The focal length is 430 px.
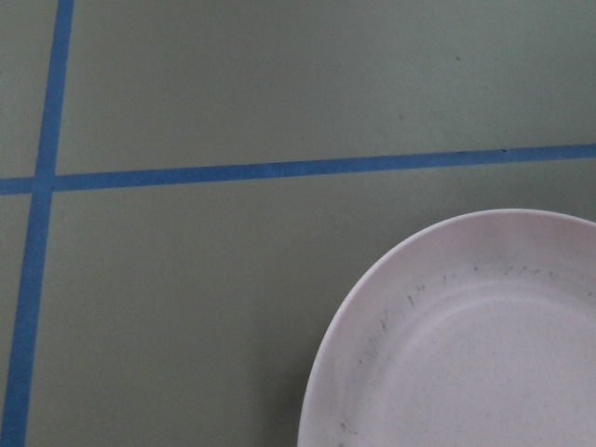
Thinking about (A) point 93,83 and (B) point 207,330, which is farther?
(A) point 93,83

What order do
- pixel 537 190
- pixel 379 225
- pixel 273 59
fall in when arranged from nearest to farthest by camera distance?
1. pixel 379 225
2. pixel 537 190
3. pixel 273 59

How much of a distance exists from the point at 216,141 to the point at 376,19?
15.0cm

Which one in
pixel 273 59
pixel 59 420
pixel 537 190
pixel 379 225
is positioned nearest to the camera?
pixel 59 420

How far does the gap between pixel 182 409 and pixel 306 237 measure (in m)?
0.102

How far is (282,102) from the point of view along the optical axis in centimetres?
26.6

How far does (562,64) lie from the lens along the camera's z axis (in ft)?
0.999

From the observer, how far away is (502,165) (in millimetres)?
263

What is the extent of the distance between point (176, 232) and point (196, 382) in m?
0.075

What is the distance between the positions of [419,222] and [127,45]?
209mm

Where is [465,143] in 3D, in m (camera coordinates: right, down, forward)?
(0.103, -0.051, 0.267)

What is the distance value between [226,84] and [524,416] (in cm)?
23.8

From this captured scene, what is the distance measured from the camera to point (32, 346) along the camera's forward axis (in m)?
0.196

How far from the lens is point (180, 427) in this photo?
0.621 feet

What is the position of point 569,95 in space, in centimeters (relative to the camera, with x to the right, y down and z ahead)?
(18.4, -8.9, 29.3)

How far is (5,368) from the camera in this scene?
191 mm

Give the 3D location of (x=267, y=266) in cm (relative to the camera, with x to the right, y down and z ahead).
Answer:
(-1.6, 2.1, 22.3)

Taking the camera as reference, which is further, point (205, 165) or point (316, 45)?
point (316, 45)

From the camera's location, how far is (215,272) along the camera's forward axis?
0.219m

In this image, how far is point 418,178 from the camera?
0.253 metres

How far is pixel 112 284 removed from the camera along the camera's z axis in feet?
0.692

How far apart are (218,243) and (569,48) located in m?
0.288

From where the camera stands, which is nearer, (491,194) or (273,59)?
(491,194)
